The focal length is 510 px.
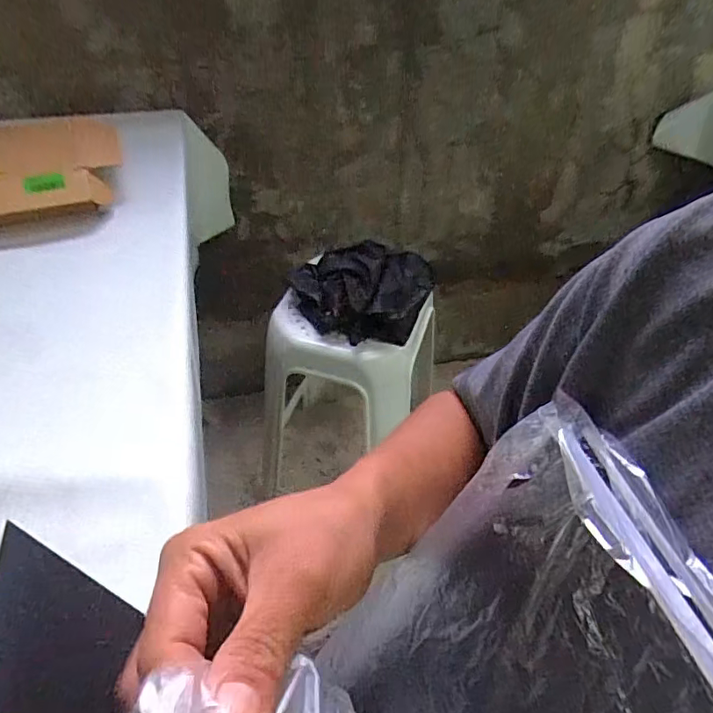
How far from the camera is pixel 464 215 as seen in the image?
4.903 ft

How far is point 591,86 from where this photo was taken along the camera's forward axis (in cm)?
132.7

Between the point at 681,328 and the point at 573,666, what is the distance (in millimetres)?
136

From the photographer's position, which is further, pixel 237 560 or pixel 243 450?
pixel 243 450

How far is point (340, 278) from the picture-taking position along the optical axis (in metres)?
0.879

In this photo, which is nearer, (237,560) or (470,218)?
(237,560)

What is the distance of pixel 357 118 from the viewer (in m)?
1.238

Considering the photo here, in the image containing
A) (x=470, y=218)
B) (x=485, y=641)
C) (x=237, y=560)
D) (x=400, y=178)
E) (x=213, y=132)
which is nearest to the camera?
(x=237, y=560)

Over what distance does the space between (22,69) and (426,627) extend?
1305 mm

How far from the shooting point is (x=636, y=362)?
22.3 cm

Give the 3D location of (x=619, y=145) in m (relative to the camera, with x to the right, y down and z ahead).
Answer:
(0.762, -0.612, 1.492)

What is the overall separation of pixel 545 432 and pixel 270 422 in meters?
1.236

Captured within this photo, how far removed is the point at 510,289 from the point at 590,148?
1.483 ft

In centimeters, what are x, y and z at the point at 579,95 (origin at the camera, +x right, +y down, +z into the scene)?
(57.9, -67.7, 133.4)

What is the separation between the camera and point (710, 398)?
0.185 meters

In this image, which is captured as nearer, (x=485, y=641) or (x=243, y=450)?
(x=485, y=641)

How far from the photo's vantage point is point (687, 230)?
0.683 ft

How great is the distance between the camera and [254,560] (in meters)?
0.176

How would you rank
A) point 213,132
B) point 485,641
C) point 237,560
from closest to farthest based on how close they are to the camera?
1. point 237,560
2. point 485,641
3. point 213,132

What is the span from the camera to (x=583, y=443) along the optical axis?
8.85 inches

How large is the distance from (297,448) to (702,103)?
139.6 centimetres

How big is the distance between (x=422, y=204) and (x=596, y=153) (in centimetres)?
54.7

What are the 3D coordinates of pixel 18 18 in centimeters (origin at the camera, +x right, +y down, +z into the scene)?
(-63.9, -63.9, 97.3)
